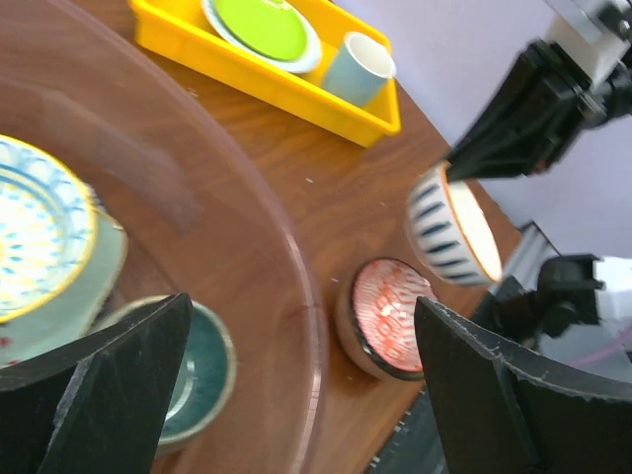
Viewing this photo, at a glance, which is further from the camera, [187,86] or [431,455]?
[187,86]

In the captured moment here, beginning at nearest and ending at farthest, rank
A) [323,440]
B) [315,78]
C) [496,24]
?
[323,440] < [315,78] < [496,24]

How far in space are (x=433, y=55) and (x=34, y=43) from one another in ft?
2.305

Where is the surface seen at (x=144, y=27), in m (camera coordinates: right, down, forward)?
(-0.205, -0.246, 0.439)

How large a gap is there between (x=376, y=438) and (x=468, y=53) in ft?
2.255

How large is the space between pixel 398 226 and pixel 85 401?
0.511m

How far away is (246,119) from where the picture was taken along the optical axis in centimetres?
50.2

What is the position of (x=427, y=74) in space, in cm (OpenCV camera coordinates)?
(21.6, -34.2, 79.0)

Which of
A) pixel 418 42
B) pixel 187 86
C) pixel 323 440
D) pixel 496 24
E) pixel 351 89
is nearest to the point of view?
pixel 323 440

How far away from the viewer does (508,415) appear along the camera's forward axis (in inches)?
3.02

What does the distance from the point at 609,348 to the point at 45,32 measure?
2.978 ft

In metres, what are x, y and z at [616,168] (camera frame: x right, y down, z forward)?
(0.508, -0.124, 0.657)

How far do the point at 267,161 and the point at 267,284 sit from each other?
0.257 metres

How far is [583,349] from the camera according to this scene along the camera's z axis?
26.27 inches

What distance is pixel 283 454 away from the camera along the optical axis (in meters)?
0.199

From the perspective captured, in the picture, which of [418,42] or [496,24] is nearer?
[496,24]

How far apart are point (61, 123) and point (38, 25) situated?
77 mm

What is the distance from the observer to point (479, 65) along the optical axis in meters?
0.722

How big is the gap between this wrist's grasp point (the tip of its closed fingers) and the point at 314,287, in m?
0.093

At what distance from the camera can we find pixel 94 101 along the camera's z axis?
0.279m

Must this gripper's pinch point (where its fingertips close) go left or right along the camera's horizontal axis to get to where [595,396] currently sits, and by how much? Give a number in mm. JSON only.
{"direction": "right", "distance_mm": 49}

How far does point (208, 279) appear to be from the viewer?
379 millimetres

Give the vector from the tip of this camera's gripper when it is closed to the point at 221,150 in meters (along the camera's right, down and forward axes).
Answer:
(-0.059, -0.084, 0.108)

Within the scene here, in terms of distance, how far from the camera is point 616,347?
0.705m

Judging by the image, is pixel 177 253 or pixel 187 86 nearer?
pixel 177 253

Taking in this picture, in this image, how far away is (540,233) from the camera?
0.778 metres

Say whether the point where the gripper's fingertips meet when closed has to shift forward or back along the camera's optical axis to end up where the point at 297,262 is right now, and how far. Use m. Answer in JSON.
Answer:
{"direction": "forward", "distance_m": 0.096}
